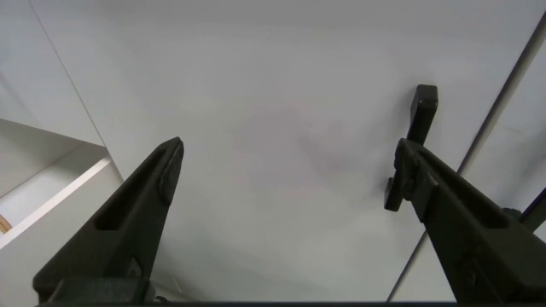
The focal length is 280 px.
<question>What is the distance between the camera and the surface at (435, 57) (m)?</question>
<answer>Somewhere near 0.170 m.</answer>
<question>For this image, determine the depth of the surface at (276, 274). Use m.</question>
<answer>The depth is 0.417 m.</answer>
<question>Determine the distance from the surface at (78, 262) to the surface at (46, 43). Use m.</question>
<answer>Estimated: 0.335 m.</answer>
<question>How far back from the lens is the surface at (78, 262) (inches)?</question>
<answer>Approximately 2.6 in.</answer>
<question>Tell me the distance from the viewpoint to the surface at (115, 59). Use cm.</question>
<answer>Roughly 27.3 cm.</answer>
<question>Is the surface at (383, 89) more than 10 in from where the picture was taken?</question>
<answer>No.</answer>
